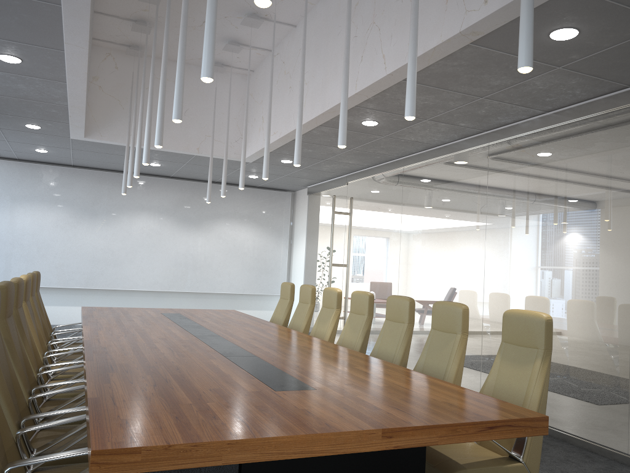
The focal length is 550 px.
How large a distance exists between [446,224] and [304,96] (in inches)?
104

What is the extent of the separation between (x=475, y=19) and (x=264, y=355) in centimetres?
305

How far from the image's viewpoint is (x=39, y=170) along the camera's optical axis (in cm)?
1103

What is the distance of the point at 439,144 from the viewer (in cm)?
782

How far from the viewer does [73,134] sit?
27.6 feet

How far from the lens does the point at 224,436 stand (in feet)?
7.53

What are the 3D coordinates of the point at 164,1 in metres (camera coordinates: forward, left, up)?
(7.11, 1.96, 3.06)

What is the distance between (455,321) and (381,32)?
2855 millimetres

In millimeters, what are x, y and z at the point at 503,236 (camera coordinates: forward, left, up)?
(6631, -2292, -4)

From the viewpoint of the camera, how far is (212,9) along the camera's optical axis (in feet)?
9.93

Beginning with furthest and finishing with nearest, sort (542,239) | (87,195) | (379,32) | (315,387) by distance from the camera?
(87,195)
(542,239)
(379,32)
(315,387)

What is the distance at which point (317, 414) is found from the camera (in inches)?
107

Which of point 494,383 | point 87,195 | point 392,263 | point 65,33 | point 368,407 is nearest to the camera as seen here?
point 368,407

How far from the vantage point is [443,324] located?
4.72 m

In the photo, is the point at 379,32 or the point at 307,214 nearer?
the point at 379,32

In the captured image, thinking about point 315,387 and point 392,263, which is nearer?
point 315,387

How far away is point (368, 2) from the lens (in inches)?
222

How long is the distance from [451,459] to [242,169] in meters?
4.74

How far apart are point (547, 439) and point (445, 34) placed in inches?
164

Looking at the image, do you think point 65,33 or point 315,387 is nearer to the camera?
point 315,387

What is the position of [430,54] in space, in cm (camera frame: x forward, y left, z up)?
(463, -98, 154)

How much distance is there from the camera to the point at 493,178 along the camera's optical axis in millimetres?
6877

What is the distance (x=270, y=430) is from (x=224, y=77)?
812 cm
